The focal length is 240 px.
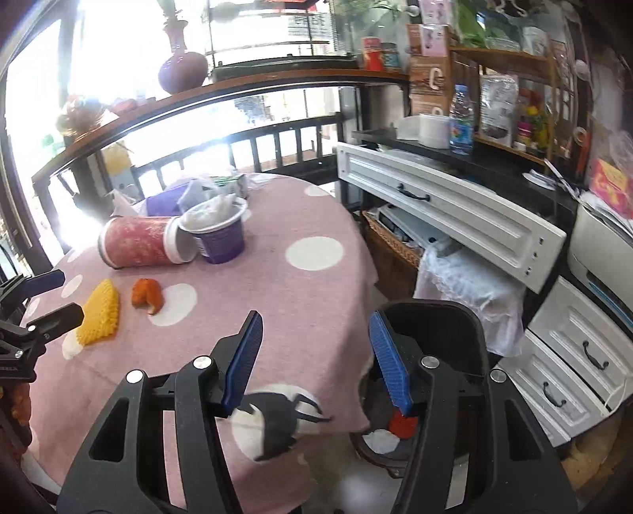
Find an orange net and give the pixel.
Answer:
(403, 425)

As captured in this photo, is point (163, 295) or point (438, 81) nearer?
point (163, 295)

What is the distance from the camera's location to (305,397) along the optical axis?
6.09 inches

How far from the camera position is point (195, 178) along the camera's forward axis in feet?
1.221

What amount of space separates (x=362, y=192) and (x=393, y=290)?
0.448 metres

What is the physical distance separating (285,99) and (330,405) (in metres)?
1.506

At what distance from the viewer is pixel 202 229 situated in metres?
0.254

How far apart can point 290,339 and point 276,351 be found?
1.6cm

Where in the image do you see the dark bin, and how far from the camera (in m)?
(439, 337), 0.443 m

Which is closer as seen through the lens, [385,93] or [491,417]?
[491,417]

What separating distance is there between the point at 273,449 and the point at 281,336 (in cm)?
9.9

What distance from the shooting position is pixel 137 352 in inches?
7.40

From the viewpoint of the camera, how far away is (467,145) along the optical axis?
1.650 feet

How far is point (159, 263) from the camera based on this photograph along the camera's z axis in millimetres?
289

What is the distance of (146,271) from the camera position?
30.2cm

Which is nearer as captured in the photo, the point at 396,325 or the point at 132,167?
the point at 396,325

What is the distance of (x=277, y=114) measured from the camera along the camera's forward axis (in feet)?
4.121

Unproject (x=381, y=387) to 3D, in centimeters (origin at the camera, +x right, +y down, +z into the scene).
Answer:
(16.9, 34.9, 56.4)

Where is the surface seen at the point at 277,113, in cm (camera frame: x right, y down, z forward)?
(-24.0, -84.7, 125.2)
